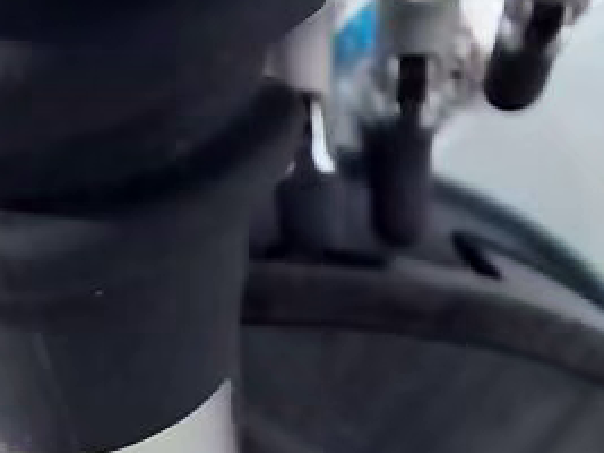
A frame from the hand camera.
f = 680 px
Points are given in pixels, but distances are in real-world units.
Input: I'm wondering how far the point at (236, 193) is from the point at (111, 438). Roughly is fine.
Output: ~3 cm
Input: Could you work out the distance between the point at (114, 370) and the point at (28, 12)? Roughly is fine.
Output: ~4 cm
Input: What's the depth of the point at (28, 12) in this frame? Roughly is fine.
Output: ~5 cm
